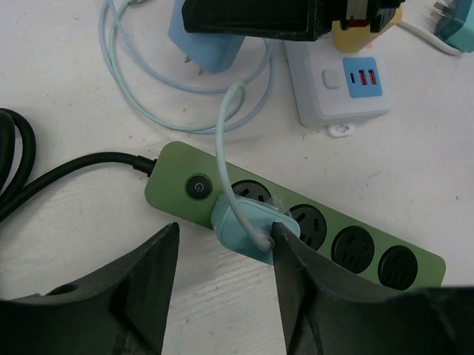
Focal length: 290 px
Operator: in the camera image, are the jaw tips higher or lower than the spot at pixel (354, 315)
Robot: higher
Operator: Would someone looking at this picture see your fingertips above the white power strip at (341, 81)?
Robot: no
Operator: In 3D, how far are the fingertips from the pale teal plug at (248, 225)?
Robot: 19 millimeters
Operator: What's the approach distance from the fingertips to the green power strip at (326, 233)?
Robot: 28 millimeters
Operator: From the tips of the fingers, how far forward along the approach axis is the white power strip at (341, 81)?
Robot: 127 millimeters
